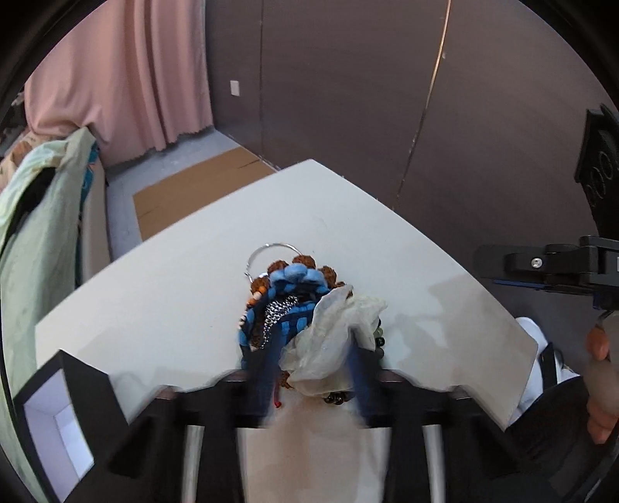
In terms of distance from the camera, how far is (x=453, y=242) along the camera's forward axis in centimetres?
54.9

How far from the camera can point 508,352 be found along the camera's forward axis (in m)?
0.15

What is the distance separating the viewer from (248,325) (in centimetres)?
14.1

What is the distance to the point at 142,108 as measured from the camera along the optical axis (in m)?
0.87

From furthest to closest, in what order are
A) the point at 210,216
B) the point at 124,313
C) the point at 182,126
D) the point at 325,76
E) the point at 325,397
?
the point at 182,126 > the point at 325,76 > the point at 210,216 > the point at 124,313 > the point at 325,397

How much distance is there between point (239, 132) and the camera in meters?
1.15

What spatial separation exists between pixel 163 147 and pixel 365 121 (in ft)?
4.25

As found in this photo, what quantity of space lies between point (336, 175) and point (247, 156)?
3.490 feet

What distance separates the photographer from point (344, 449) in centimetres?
12.1

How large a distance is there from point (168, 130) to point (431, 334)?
1636 mm

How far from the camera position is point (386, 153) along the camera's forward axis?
57.6 cm

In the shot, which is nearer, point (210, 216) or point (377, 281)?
point (377, 281)

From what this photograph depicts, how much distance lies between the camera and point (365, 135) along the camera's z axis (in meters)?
0.59

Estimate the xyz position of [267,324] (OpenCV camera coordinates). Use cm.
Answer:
(-2.7, 3.4, 14.2)

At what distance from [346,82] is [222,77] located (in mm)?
937

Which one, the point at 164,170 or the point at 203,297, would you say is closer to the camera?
the point at 203,297

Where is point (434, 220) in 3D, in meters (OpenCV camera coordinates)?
(0.329, -0.130, 0.568)

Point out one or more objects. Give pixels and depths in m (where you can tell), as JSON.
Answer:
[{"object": "pink curtain", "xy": [128, 77]}, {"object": "white table", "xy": [174, 293], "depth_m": 0.180}, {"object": "sparkly silver chain", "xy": [277, 309]}, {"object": "blue woven bracelet", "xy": [298, 274]}, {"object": "crumpled clear plastic bag", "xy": [332, 336]}, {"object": "silver ring hoop", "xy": [267, 252]}]
